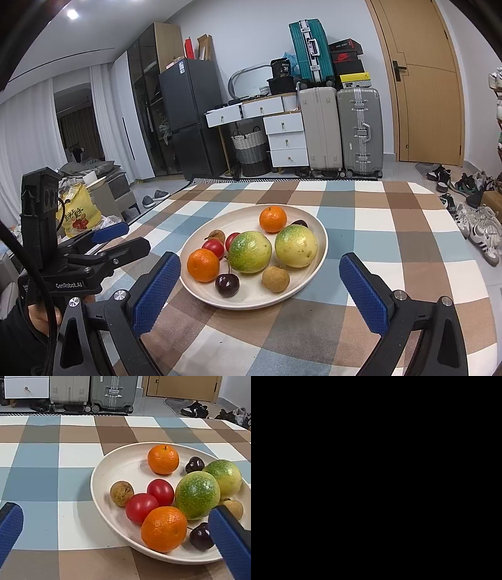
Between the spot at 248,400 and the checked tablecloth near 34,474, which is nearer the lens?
checked tablecloth near 34,474
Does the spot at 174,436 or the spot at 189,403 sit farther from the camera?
spot at 189,403
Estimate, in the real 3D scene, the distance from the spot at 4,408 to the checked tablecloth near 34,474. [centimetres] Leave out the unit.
177.7
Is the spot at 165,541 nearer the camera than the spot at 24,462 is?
yes
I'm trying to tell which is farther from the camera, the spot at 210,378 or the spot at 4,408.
spot at 210,378
